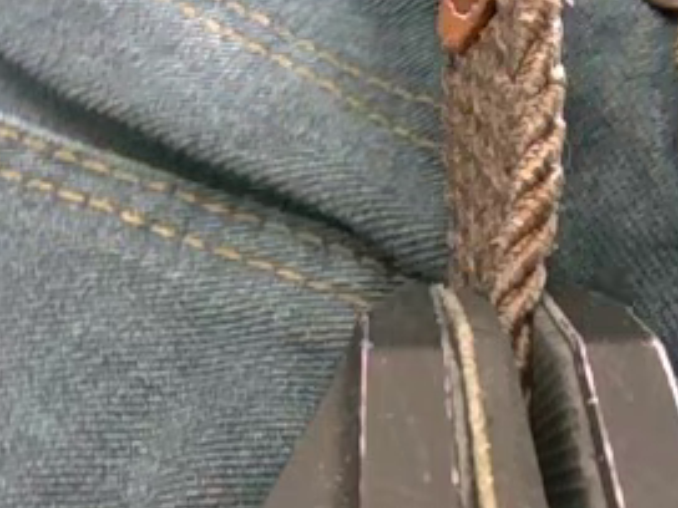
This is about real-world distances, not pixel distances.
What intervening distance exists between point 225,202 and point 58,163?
0.024 m

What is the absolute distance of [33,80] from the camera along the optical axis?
0.140m

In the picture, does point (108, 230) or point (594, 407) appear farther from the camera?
point (108, 230)

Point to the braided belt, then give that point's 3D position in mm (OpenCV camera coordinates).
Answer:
[504,183], at (14, -6, 85)

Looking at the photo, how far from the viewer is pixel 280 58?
135 mm

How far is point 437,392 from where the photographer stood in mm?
69

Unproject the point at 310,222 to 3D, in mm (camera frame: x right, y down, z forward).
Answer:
(-4, -4, 122)

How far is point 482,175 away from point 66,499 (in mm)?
55

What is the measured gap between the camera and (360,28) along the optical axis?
5.38 inches

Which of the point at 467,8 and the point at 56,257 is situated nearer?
the point at 467,8

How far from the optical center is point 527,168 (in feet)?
0.267

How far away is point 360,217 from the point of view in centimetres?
11.9

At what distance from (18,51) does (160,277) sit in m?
0.044

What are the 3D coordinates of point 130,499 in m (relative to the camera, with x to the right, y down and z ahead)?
(-0.022, 0.026, 0.104)

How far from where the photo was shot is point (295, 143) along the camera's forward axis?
12.6 cm

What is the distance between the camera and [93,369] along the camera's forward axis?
0.114 m

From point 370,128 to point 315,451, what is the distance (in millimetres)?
66
